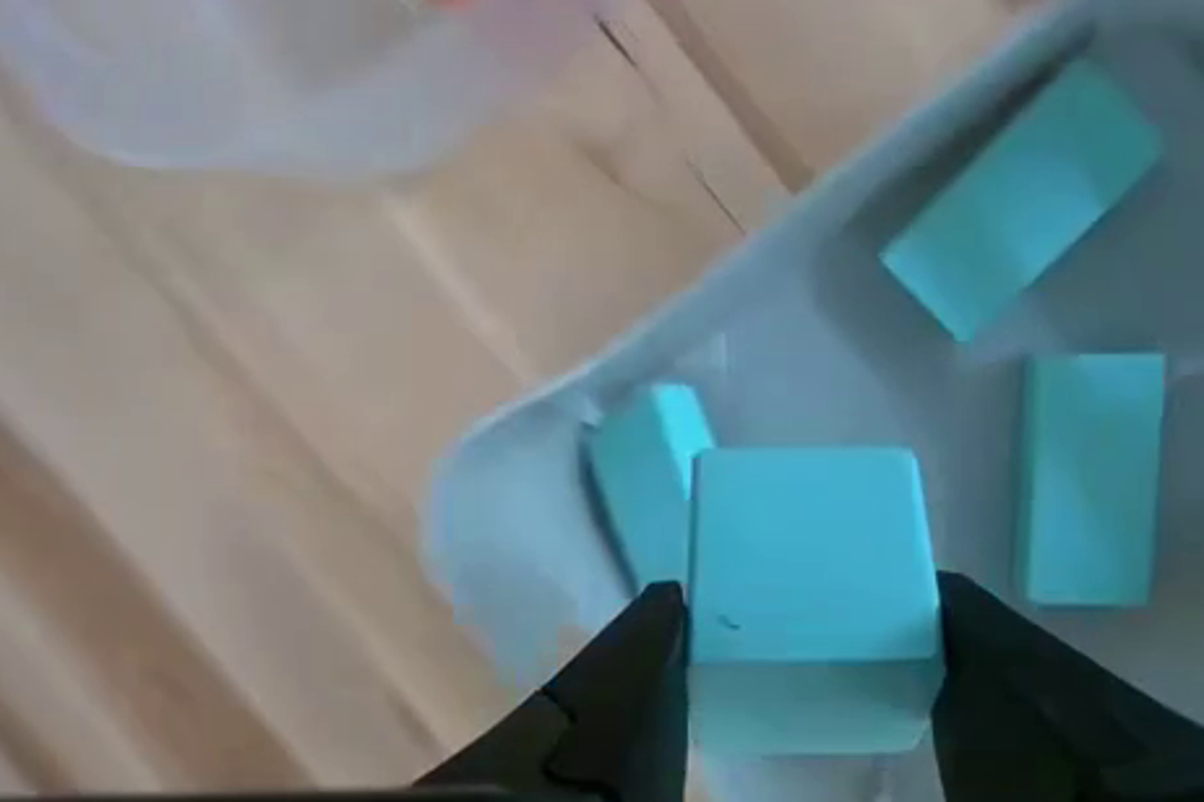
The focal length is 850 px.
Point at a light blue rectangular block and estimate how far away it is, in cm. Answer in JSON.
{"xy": [647, 441], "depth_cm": 19.9}
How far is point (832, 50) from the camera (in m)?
0.208
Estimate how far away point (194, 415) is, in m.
0.247
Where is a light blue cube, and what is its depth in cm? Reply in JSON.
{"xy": [817, 600], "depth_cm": 9.6}
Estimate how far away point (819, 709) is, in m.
0.098
